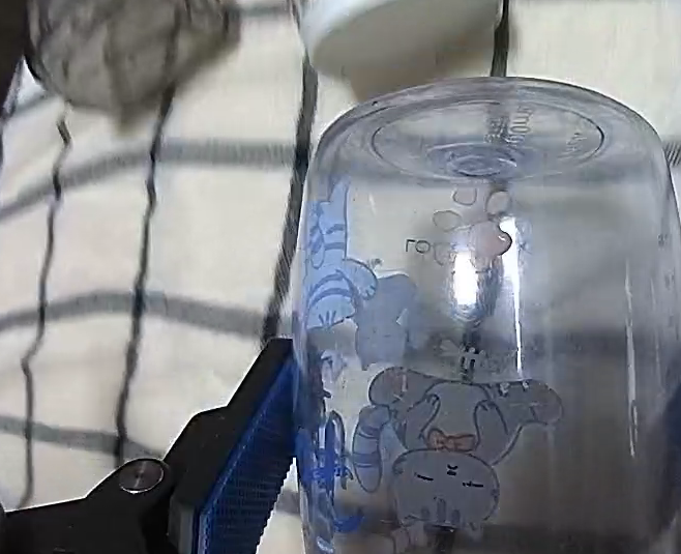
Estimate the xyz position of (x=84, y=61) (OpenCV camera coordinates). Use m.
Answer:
(-0.088, -0.066, 0.192)

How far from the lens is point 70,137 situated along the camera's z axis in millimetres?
250

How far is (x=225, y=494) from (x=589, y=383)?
0.167 ft

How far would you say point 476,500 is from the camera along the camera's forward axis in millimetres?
78

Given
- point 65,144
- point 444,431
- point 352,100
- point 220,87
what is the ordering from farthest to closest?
point 65,144 → point 220,87 → point 352,100 → point 444,431

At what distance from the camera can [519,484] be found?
7.8cm

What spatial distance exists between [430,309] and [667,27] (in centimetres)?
11.6

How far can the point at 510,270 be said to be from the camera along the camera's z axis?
0.08m

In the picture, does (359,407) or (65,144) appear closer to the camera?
(359,407)

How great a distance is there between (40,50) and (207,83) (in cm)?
6.1

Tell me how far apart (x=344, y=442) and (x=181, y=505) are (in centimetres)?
2.4

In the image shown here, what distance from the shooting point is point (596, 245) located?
8.4 cm

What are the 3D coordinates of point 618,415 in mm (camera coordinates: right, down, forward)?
(37, 20, 81)

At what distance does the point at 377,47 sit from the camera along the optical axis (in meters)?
0.15

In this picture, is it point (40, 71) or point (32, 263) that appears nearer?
point (40, 71)

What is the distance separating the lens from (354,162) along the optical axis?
0.308 feet

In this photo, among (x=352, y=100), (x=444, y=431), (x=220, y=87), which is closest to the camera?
(x=444, y=431)

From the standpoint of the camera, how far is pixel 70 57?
0.619ft

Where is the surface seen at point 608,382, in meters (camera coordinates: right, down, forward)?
(0.036, 0.015, 0.081)

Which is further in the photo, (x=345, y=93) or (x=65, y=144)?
(x=65, y=144)

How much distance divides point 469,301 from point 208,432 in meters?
0.04

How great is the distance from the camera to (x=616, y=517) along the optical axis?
78 mm
